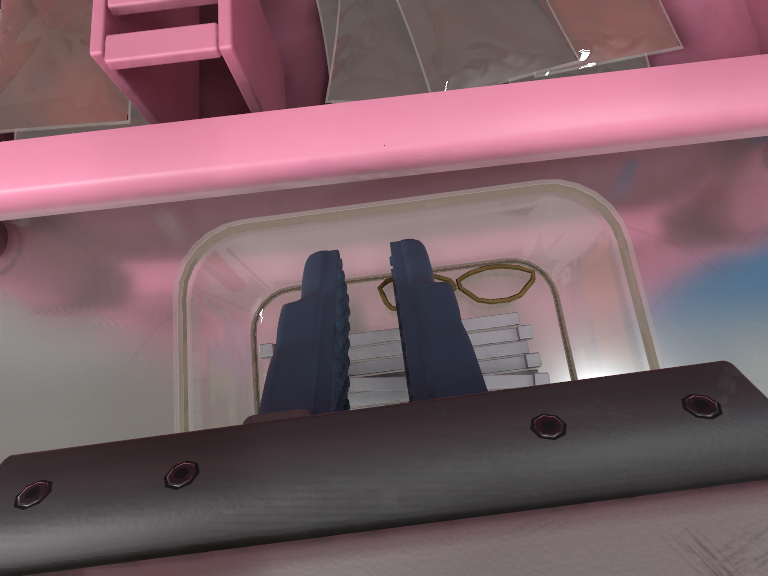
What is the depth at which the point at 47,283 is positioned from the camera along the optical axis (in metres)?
0.198

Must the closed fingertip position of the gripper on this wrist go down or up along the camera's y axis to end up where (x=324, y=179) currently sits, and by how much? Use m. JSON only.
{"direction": "up", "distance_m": 0.026}

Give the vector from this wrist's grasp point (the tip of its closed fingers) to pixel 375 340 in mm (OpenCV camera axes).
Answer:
(2, 23, 17)

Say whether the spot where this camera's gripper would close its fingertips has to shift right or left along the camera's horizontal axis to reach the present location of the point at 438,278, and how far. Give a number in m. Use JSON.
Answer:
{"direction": "right", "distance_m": 0.024}

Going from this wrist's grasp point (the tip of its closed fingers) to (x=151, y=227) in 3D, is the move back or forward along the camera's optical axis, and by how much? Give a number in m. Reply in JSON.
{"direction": "forward", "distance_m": 0.039}

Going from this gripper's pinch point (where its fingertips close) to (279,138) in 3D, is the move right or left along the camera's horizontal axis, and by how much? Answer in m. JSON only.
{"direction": "left", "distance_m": 0.024}

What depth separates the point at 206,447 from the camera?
0.245 feet

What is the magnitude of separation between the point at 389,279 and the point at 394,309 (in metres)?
0.011

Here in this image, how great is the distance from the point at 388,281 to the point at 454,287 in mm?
24

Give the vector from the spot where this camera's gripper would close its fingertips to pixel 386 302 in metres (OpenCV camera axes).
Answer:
(0.006, 0.010, 0.020)

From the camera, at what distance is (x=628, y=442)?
0.066 metres

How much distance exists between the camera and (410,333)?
11.5cm

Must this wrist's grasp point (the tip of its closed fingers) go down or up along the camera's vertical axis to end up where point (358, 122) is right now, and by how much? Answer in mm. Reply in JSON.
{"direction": "up", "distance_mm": 40}

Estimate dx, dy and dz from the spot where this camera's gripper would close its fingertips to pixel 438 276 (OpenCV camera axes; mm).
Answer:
(24, 1, 22)

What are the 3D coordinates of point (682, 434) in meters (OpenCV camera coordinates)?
(0.038, 0.019, 0.066)

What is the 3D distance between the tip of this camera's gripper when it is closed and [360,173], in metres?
0.033

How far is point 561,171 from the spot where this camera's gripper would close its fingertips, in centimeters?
9.1

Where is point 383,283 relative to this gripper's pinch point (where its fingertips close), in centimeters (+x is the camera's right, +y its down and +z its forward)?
(0.5, 0.3, 2.2)

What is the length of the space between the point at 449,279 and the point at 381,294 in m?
0.025

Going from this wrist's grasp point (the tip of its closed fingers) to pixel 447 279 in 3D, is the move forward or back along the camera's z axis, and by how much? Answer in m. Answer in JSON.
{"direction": "forward", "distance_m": 0.021}
